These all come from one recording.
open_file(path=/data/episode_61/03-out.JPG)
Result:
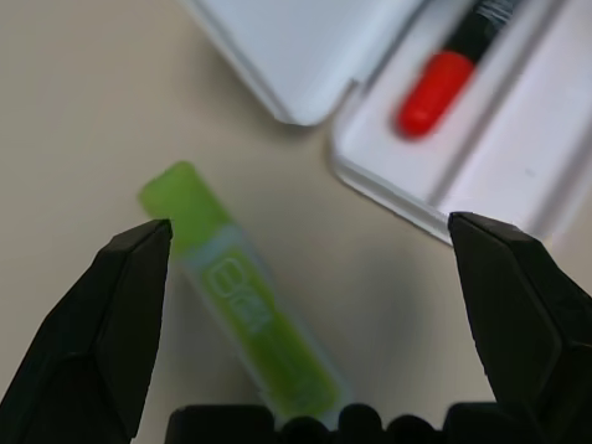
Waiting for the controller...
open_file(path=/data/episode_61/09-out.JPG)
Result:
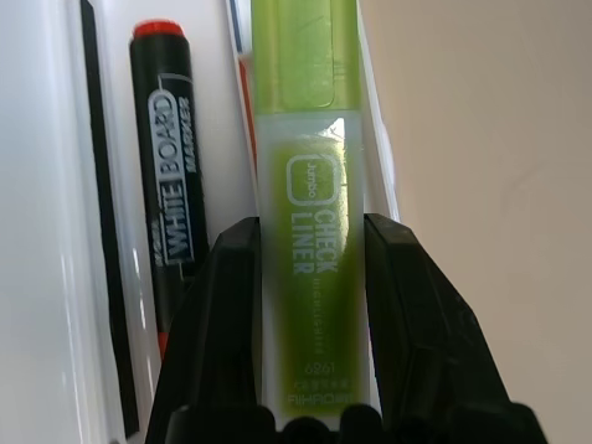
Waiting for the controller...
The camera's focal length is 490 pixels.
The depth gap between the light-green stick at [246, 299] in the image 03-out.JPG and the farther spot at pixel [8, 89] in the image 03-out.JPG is 0.04 meters.
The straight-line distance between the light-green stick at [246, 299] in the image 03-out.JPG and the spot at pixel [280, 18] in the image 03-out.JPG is 0.09 meters.
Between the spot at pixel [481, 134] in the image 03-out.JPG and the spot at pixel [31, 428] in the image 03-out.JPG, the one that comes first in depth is the spot at pixel [31, 428] in the image 03-out.JPG.
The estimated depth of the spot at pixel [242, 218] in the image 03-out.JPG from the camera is 0.19 meters.
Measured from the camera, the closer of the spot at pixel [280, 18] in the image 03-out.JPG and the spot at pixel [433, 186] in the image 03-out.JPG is the spot at pixel [280, 18] in the image 03-out.JPG.
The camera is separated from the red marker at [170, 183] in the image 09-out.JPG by 0.13 meters.
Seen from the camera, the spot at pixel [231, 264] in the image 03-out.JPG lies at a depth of 0.17 meters.
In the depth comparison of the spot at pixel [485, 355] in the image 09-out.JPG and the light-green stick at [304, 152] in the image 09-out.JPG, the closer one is the spot at pixel [485, 355] in the image 09-out.JPG.
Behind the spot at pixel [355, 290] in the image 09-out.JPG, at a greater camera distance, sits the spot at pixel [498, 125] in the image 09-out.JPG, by 0.03 meters.
